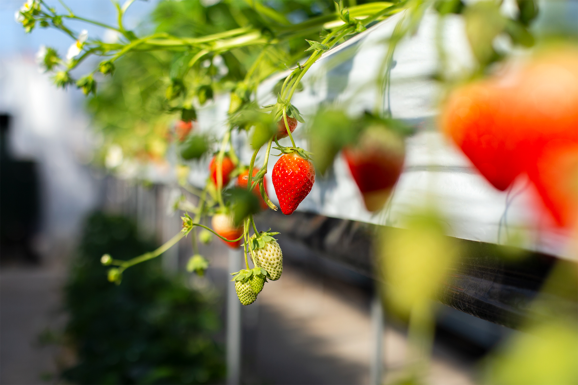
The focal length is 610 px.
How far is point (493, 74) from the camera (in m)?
0.226
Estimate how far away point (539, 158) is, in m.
0.212
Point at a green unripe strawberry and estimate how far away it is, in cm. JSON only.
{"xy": [270, 259], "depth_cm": 33.9}
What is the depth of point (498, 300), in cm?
32.5
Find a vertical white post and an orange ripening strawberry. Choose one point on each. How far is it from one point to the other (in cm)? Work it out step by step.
Vertical white post: pixel (233, 322), depth ~ 116.9 cm
Orange ripening strawberry: pixel (375, 165), depth ~ 31.0 cm
Difference in the image plane ~ 30.4 cm
Depth difference = 116.9 - 31.0 = 85.9 cm
Distance = sqrt(difference in the image plane**2 + depth difference**2) = sqrt(30.4**2 + 85.9**2) = 91.1 cm
